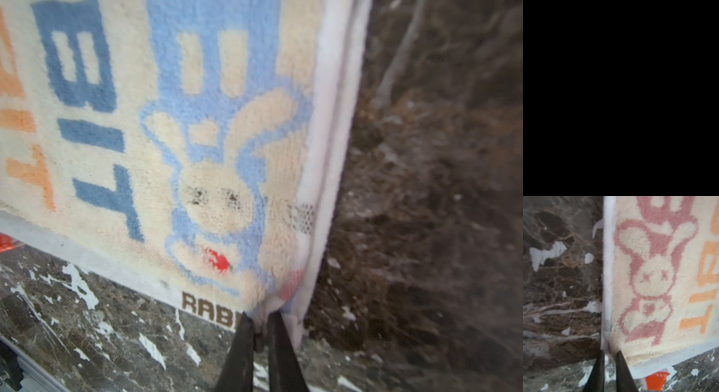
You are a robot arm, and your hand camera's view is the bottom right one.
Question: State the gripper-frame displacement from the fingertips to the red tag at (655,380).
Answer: Head 5.9 centimetres right, 6.6 centimetres down and 1.6 centimetres forward.

